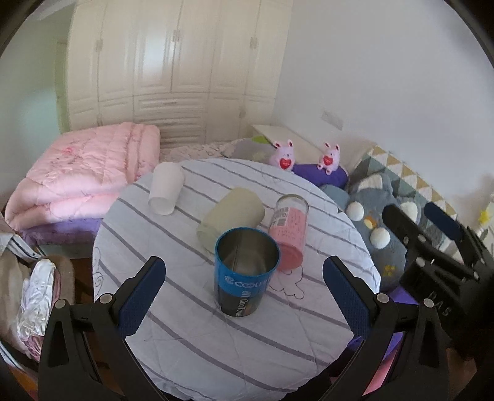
**Based on this photo, what's the distance between the pink label located at (289, 224) and the pink quilt located at (81, 174)? No need to be exact. Tell me briefly.**
About 0.90 meters.

**Which of these two is further from the camera: the pink label, the pink quilt? Answer in a sentence.**
The pink quilt lies farther out.

**Would the pink label go between two walls 0.03 meters apart?**
no

**I'm trying to figure out if the blue metal cup or the white wardrobe is closer to the camera. Which? Answer in a sentence.**
The blue metal cup is closer to the camera.

